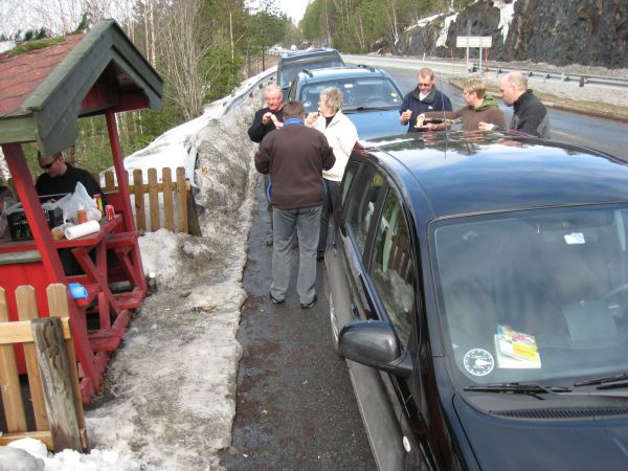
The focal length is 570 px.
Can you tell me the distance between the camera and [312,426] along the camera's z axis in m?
3.76

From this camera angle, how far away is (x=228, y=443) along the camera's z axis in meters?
3.60

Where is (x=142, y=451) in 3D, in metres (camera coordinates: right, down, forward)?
(-1.03, 1.30, 3.42)

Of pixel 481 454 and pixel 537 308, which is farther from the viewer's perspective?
pixel 537 308

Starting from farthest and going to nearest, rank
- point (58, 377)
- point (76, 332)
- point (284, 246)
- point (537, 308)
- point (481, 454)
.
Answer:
point (284, 246) > point (76, 332) > point (58, 377) > point (537, 308) > point (481, 454)

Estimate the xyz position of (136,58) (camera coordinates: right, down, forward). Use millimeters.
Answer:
(-1487, -1487, 4789)

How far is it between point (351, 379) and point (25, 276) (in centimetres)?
247

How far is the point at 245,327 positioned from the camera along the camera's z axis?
17.2 ft

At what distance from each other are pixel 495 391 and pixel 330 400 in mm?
2021

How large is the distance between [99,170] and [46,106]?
1321cm

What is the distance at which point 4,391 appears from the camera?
3207mm

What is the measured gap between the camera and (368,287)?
10.7 ft

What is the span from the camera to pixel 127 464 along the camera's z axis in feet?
10.6

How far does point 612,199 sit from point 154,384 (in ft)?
10.6

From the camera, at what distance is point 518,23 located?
44.1m

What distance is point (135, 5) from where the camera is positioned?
76.4 ft

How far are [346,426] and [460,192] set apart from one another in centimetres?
179

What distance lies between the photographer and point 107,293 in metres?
4.85

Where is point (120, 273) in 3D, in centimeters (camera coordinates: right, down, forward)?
(-194, 38, 575)

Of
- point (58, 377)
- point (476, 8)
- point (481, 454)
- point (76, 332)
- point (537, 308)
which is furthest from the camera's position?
point (476, 8)

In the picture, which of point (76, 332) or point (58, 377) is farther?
point (76, 332)

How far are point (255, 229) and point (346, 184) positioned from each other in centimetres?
377

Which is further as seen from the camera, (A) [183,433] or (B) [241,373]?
(B) [241,373]
